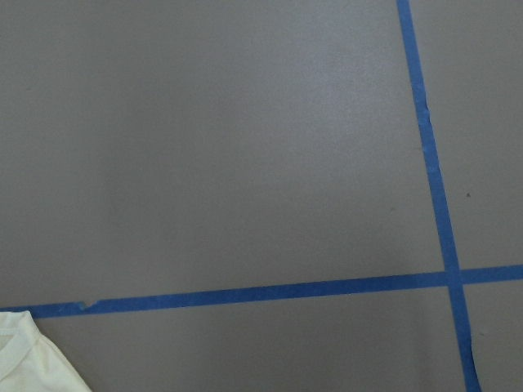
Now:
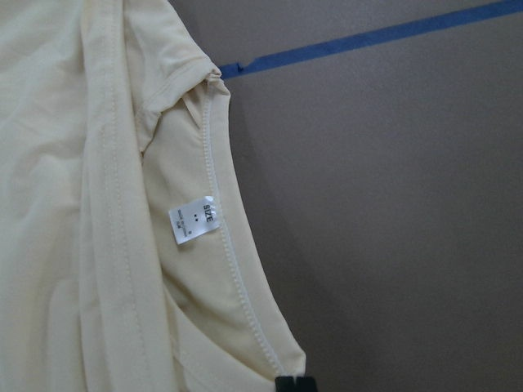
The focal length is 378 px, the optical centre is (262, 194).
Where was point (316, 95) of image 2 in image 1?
[141, 347]
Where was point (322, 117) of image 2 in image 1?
[142, 369]
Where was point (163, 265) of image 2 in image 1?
out of view
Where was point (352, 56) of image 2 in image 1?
[177, 314]
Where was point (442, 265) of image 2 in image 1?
out of view
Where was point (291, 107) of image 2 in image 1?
[119, 354]
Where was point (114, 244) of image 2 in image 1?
out of view
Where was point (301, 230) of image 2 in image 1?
out of view
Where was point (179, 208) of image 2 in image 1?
out of view
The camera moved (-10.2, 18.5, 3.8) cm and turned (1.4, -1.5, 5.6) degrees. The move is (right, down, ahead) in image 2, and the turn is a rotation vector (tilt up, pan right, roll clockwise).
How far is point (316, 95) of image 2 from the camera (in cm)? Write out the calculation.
Same point in image 1: (141, 347)
Lens distortion: small
Corrected for the turn = (141, 347) rotated by (-1.4, 1.5, -5.6) degrees = (167, 367)
Parallax in y = 367 − 95 = 272 px
Pixels from centre = 367 − 194 = 173 px
Depth = (focal length × move down − pixels from centre × move ahead) / parallax = (378 × 18.5 − 173 × 3.8) / 272 = (6993 − 657.4) / 272 = 6335.6 / 272 = 23.3 cm
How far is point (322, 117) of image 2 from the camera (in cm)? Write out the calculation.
Same point in image 1: (142, 369)
Lens distortion: small
Corrected for the turn = (142, 369) rotated by (-1.4, 1.5, -5.6) degrees = (170, 389)
Parallax in y = 389 − 117 = 272 px
Pixels from centre = 389 − 194 = 195 px
Depth = (focal length × move down − pixels from centre × move ahead) / parallax = (378 × 18.5 − 195 × 3.8) / 272 = (6993 − 741) / 272 = 6252 / 272 = 23.0 cm
